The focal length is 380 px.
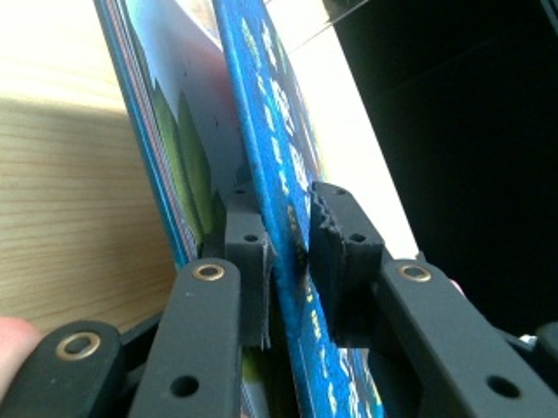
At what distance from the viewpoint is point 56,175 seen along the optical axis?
0.152 metres

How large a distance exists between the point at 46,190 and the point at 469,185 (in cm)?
111.7

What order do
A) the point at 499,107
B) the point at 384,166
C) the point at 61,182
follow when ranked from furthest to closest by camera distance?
the point at 499,107
the point at 384,166
the point at 61,182

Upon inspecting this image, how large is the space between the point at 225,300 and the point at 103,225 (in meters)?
0.121

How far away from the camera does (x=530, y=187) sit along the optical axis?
3.315 feet

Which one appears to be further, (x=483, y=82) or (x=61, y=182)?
(x=483, y=82)

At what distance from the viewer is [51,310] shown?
13.3 cm

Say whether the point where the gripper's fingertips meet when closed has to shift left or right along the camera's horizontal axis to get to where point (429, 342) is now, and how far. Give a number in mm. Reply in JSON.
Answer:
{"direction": "right", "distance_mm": 21}

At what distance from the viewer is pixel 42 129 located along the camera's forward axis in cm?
15.3

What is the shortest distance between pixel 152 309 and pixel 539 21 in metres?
1.384

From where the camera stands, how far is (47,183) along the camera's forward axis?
0.148 m

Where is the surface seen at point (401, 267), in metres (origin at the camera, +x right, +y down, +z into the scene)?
(0.024, 0.011, 0.076)

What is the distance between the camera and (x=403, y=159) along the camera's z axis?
120.0cm

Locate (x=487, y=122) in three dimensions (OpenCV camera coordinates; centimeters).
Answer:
(58.9, -24.5, 111.9)

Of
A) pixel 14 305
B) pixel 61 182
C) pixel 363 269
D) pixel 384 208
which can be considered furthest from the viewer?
pixel 384 208

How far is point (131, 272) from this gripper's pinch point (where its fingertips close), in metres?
0.093

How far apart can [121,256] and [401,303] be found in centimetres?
13.6

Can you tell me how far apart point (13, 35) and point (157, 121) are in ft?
0.379

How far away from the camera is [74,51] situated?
0.591 ft

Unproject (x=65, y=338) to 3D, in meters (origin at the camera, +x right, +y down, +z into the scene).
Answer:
(-0.033, 0.020, 0.056)

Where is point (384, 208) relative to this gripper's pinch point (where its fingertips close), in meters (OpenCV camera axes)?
(0.149, -0.003, 0.443)

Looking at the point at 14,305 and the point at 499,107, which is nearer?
the point at 14,305

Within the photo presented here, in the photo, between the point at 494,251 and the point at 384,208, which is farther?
the point at 494,251

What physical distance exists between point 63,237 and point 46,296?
0.081 feet

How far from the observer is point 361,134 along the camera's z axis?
59.0 cm

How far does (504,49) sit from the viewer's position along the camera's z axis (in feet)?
3.807

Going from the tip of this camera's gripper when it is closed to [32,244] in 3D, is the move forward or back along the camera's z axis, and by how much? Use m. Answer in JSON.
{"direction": "forward", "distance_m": 0.023}
